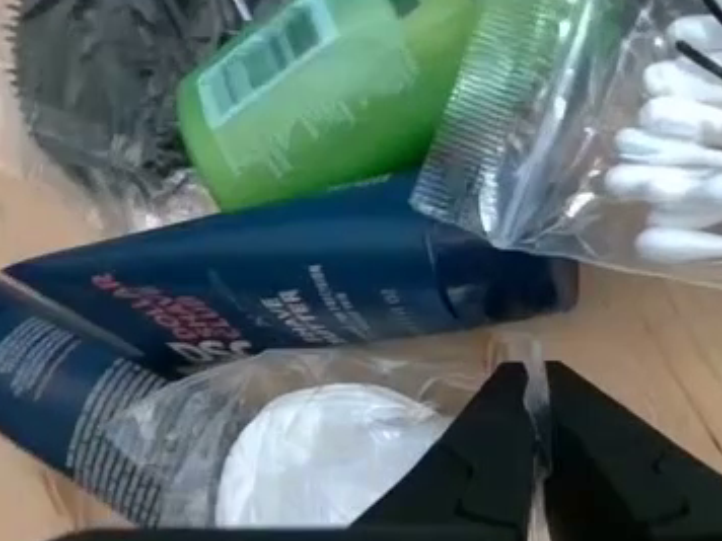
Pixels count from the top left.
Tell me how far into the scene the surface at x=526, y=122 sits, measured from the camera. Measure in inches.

3.8 inches

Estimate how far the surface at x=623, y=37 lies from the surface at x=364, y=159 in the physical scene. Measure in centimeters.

4.8 centimeters

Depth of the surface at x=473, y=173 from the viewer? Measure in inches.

3.8 inches

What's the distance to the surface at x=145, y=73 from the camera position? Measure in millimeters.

159 millimeters

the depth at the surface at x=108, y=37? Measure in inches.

6.5 inches

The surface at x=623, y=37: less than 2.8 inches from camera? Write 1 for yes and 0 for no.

0

